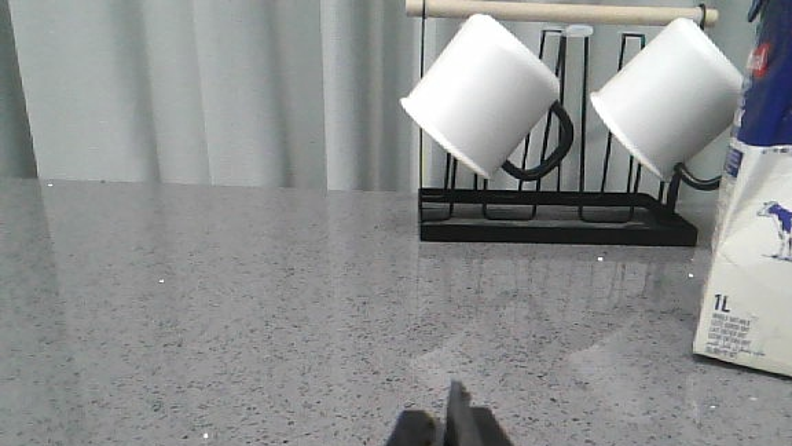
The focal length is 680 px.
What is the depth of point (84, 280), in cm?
43.7
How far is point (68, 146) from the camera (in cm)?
67.4
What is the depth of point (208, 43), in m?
0.640
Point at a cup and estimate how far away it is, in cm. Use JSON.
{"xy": [670, 102], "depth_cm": 48.4}
